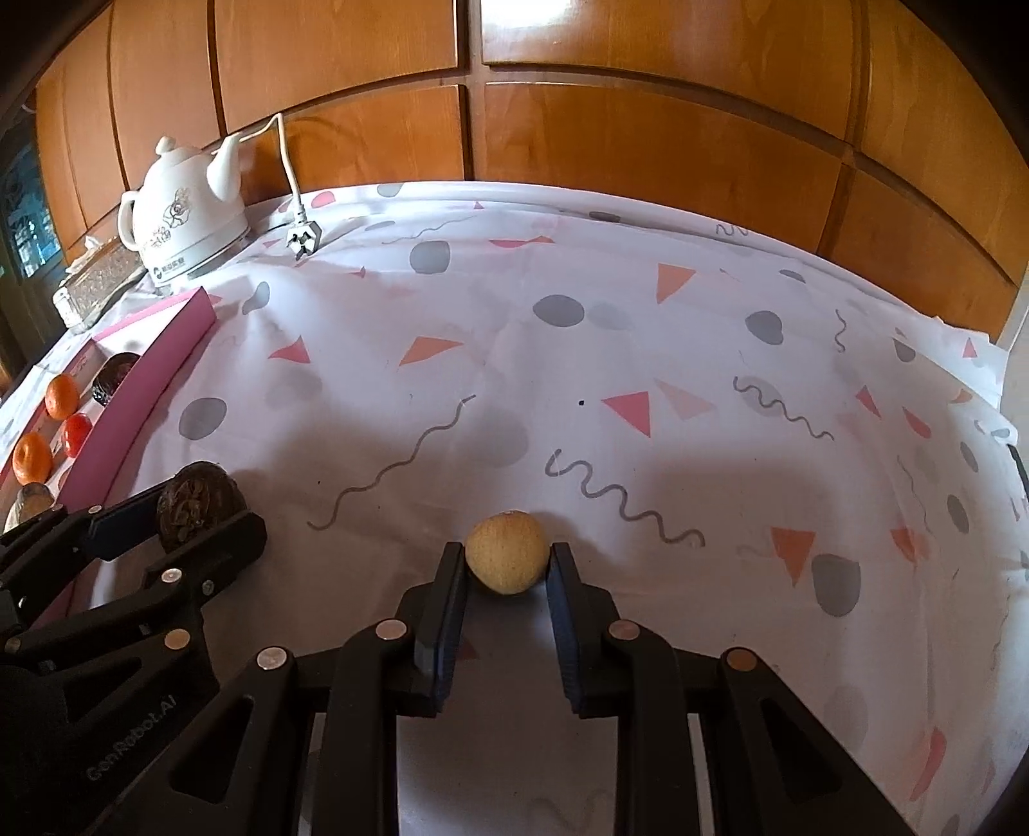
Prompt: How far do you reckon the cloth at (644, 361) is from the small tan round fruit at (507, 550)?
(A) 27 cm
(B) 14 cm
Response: B

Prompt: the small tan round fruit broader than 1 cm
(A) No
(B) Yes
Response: B

